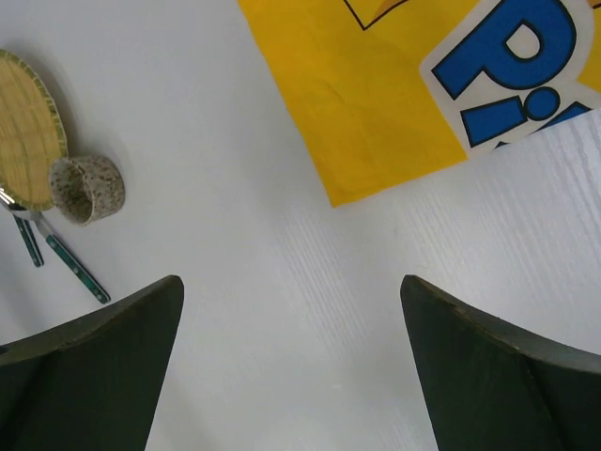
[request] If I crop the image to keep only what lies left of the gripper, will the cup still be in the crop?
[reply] yes
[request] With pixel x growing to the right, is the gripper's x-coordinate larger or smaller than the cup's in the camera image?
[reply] larger
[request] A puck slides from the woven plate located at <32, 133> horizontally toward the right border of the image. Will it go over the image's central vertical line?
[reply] yes
